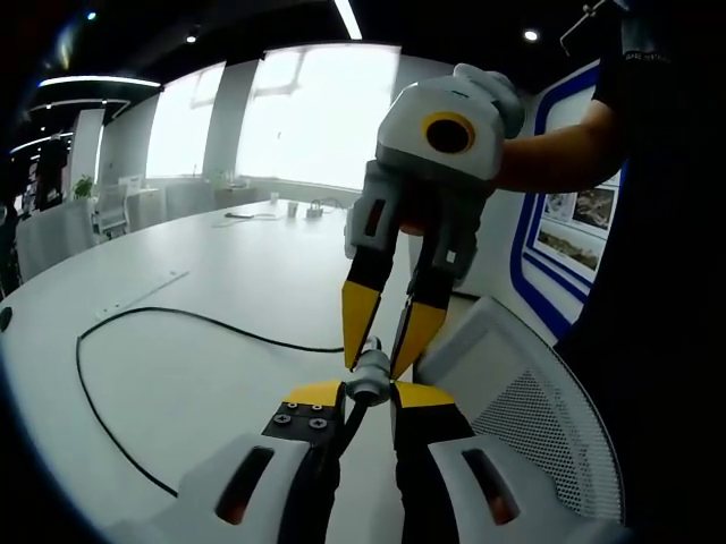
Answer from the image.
Which of the two, the surface at (196,445) or the surface at (547,244), is further from the camera?
[A] the surface at (196,445)
[B] the surface at (547,244)

B

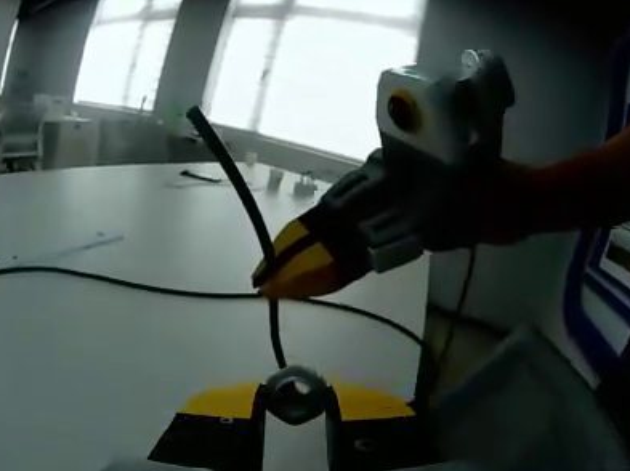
Which of the two, the surface at (205,326) or the surface at (531,298), is further from the camera?
[A] the surface at (531,298)
[B] the surface at (205,326)

A

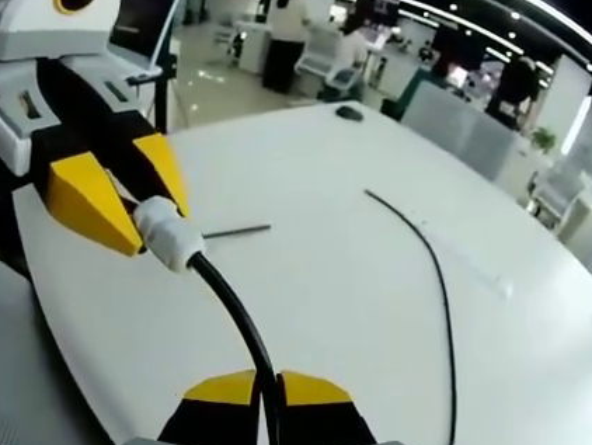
Which of the two, the surface at (400,173) or the surface at (107,63), is further from the camera?
[A] the surface at (400,173)
[B] the surface at (107,63)

A

